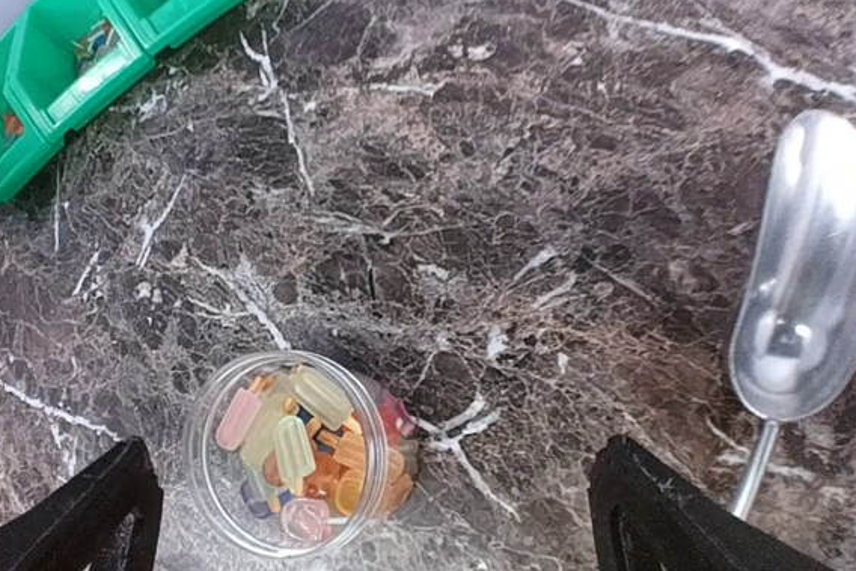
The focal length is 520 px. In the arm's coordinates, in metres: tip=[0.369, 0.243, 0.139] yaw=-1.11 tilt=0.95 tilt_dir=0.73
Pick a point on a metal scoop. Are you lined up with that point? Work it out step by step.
Metal scoop: pixel (804, 317)
Spot straight below the gripper: (482, 455)
Gap right in the image ≈ 0.135 m
Gap up in the image ≈ 0.032 m
Image right, in the arm's axes = (cos(yaw), sin(yaw)) = (cos(-1.11), sin(-1.11)) = (0.445, -0.896)
Image up, in the arm's axes = (-sin(yaw), cos(yaw)) = (0.896, 0.445)
Move = gap right × image right + gap up × image up = 0.135 × (0.445, -0.896) + 0.032 × (0.896, 0.445) = (0.089, -0.107) m
New position = tip + move = (0.369, 0.243) + (0.089, -0.107) = (0.458, 0.136) m
Distance to move = √(0.089² + (-0.107)²) = 0.139 m
Lined up (within 0.02 m)? 0.139 ≥ 0.02, so no
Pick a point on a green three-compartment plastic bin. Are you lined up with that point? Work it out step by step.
Green three-compartment plastic bin: pixel (27, 94)
Spot straight below the gripper: (482, 455)
Gap right in the image ≈ -0.339 m
Gap up in the image ≈ 0.258 m
Image right, in the arm's axes = (cos(yaw), sin(yaw)) = (cos(-1.11), sin(-1.11)) = (0.445, -0.896)
Image up, in the arm's axes = (-sin(yaw), cos(yaw)) = (0.896, 0.445)
Move = gap right × image right + gap up × image up = -0.339 × (0.445, -0.896) + 0.258 × (0.896, 0.445) = (0.080, 0.419) m
New position = tip + move = (0.369, 0.243) + (0.080, 0.419) = (0.449, 0.662) m
Distance to move = √(0.080² + 0.419²) = 0.427 m
Lined up (within 0.02 m)? 0.427 ≥ 0.02, so no
